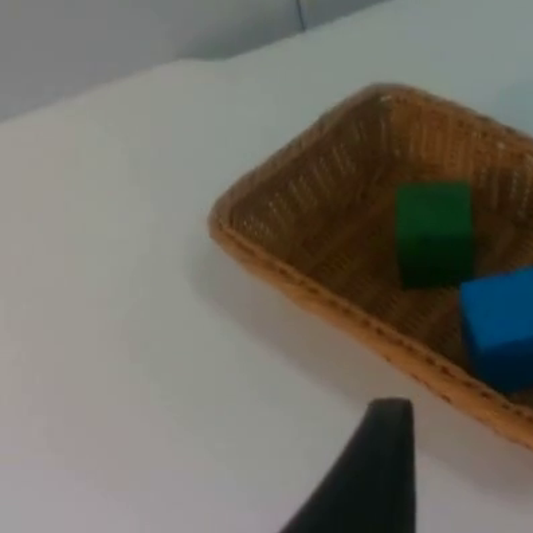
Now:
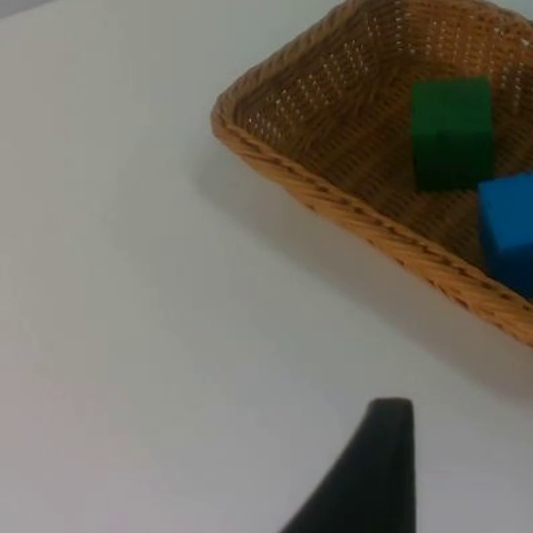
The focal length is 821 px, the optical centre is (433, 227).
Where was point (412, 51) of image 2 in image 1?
[397, 152]
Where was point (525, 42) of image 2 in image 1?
[501, 145]
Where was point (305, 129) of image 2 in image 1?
[296, 228]
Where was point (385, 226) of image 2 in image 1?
[372, 326]
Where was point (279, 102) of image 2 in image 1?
[272, 204]
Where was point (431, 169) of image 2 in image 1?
[415, 268]
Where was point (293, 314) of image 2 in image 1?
[284, 410]
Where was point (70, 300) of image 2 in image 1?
[69, 398]
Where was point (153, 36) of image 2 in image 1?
[151, 138]
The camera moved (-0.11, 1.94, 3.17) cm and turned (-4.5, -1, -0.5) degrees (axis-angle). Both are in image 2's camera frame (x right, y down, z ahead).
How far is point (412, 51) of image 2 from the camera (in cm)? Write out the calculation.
Match in image 1: (397, 152)
Lens distortion: small
Without the rotation = (397, 152) rotated by (4.5, 1, 0.5) degrees = (412, 86)
Disparity in y = 86 - 51 = 35 px
Pixels from centre = 86 - 227 = -141 px
Depth = (focal length * move down - pixels from centre * move ahead) / disparity = (821 * 1.94 - (-141) * 3.17) / 35 = (1592.74 - (-446.97)) / 35 = 2039.71 / 35 = 58.3 cm
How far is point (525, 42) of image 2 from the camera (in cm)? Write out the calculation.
Match in image 1: (501, 145)
Lens distortion: small
Without the rotation = (501, 145) rotated by (4.5, 1, 0.5) degrees = (517, 80)
Disparity in y = 80 - 42 = 38 px
Pixels from centre = 80 - 227 = -147 px
Depth = (focal length * move down - pixels from centre * move ahead) / disparity = (821 * 1.94 - (-147) * 3.17) / 38 = (1592.74 - (-465.99)) / 38 = 2058.73 / 38 = 54.2 cm
